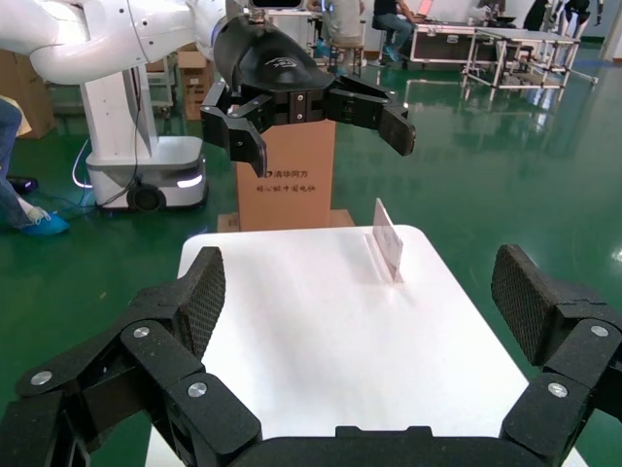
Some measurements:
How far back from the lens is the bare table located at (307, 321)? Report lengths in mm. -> 750 mm
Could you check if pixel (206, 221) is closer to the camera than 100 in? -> Yes
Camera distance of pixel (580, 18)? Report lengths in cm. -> 428.4 cm
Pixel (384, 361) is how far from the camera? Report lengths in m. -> 0.673 m
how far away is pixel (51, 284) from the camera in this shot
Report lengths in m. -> 1.664 m
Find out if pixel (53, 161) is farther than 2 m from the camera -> Yes
